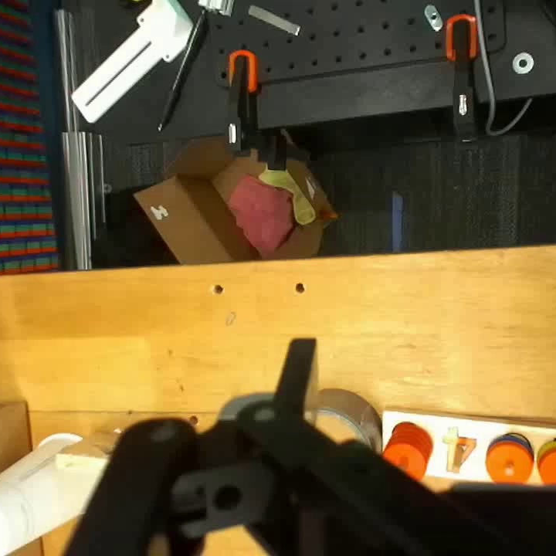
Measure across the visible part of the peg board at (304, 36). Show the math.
Actual size: about 24.1 cm
Edge pixels: (203, 45), (429, 25)
Size in pixels = sqrt((429 - 203)^2 + (45 - 25)^2) = 227 px
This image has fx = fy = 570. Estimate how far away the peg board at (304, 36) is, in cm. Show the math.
Depth = focal length * actual size / size in pixels = 570 * 24.1 / 227 = 60.5 cm
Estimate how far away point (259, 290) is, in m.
0.518
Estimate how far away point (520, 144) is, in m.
1.320
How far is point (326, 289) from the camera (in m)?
0.503
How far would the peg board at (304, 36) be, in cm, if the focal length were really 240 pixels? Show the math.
Depth = focal length * actual size / size in pixels = 240 * 24.1 / 227 = 25.5 cm
